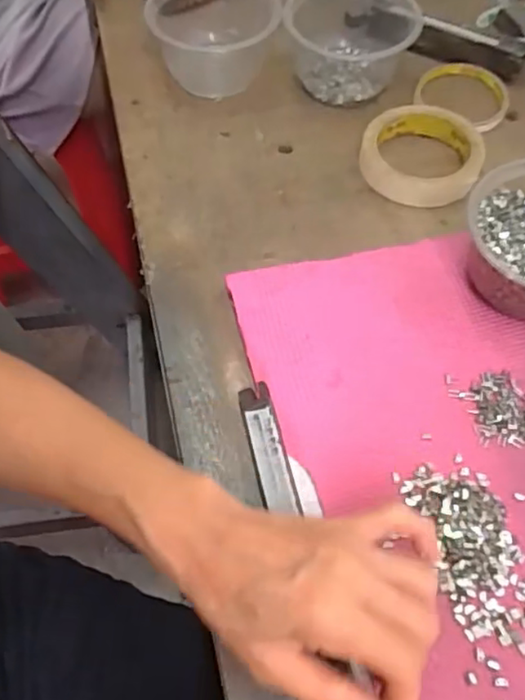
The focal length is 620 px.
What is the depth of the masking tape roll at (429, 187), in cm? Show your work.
Edge pixels: (358, 156), (485, 156)
Physical size ~ 10.7 cm
Size in the image = 485 - 358 = 127 px
Depth = focal length * physical size / size in the image = 620 * 10.7 / 127 = 52.2 cm
